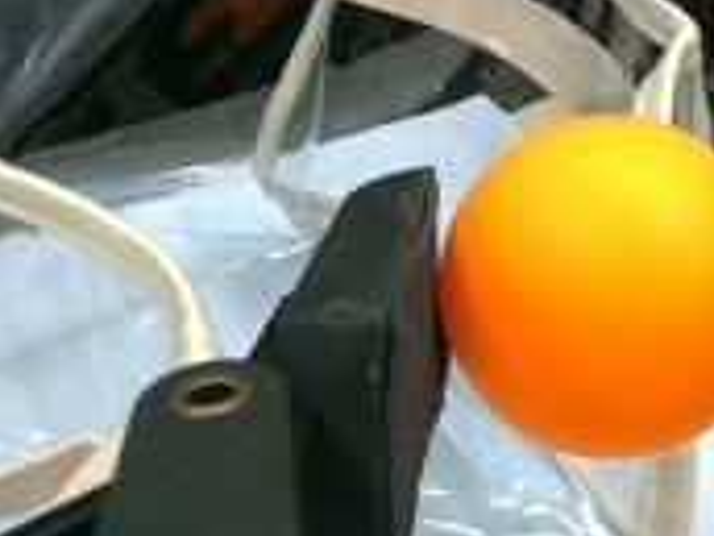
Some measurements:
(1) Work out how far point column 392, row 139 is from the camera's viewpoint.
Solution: 49.1 cm
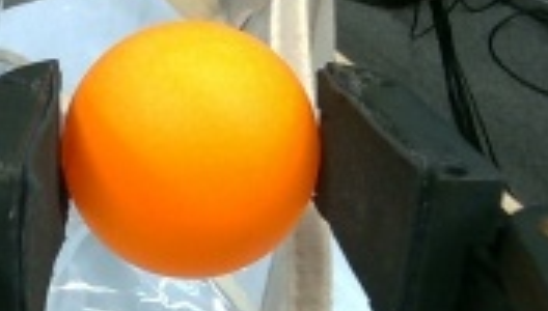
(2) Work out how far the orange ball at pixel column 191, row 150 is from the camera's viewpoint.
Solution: 8.6 cm
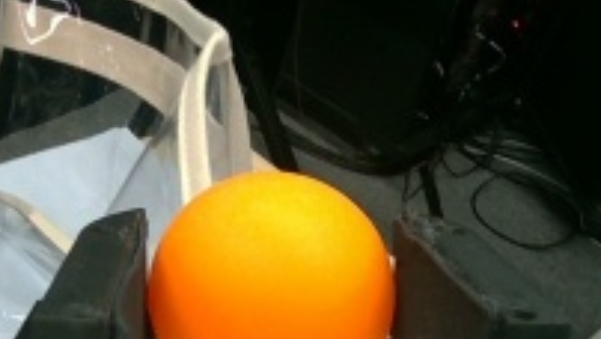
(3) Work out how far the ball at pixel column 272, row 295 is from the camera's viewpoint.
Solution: 8.6 cm
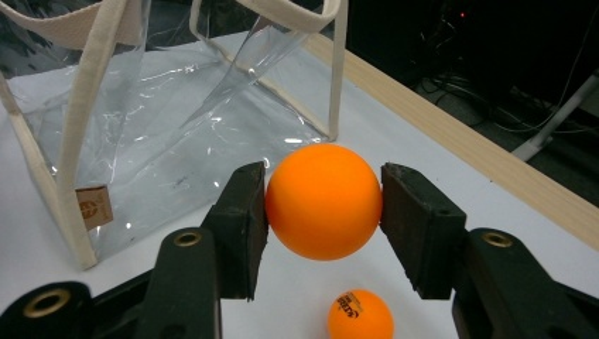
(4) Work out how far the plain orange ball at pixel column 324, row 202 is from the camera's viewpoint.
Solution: 8.3 cm
